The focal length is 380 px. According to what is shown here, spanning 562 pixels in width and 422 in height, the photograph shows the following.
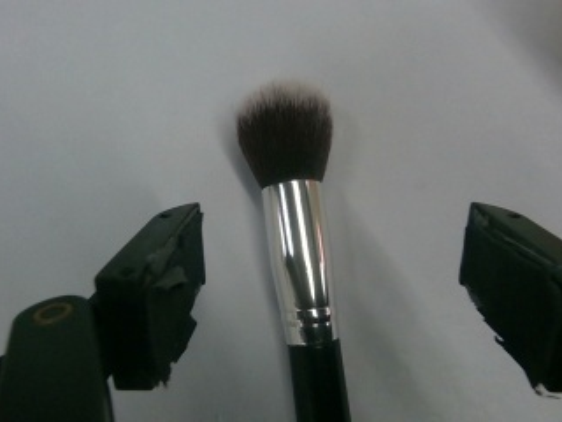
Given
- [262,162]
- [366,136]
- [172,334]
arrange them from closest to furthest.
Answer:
[172,334] → [262,162] → [366,136]

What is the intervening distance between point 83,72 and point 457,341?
0.175 metres

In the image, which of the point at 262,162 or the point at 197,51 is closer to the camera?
the point at 262,162

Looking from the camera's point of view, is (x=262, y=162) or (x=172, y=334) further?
(x=262, y=162)

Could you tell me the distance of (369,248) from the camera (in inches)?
5.50

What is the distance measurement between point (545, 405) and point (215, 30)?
189 millimetres

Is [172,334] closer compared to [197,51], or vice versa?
[172,334]

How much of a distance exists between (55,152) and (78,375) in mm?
119

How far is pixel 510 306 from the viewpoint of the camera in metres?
0.077

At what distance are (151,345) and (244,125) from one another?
0.079 m

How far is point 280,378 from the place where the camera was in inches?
5.16

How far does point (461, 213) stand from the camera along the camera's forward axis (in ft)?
0.469

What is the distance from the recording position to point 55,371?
53mm

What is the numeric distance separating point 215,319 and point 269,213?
1.67 inches

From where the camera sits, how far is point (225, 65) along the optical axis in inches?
6.17

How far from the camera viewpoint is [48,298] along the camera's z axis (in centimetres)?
13.6

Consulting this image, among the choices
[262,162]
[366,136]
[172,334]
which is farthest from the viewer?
[366,136]

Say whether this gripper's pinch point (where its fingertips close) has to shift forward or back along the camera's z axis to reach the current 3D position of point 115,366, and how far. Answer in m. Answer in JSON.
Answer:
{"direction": "back", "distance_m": 0.042}

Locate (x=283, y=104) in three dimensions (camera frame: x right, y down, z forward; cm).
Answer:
(0.1, -3.4, 12.2)

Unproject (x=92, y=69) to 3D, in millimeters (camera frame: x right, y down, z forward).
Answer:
(-75, -56, 155)

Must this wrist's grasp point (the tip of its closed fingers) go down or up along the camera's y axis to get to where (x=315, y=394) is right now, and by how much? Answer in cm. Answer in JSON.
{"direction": "down", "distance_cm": 4.9}

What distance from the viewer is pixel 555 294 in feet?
0.209

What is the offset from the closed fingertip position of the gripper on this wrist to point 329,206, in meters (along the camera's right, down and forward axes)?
(0.004, -0.008, 0.031)

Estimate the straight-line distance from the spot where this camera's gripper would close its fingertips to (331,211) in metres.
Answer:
0.032

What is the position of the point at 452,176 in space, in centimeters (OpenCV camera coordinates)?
(6.7, -1.3, 14.6)

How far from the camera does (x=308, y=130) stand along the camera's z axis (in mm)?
123

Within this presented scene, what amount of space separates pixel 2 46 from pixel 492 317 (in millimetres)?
196
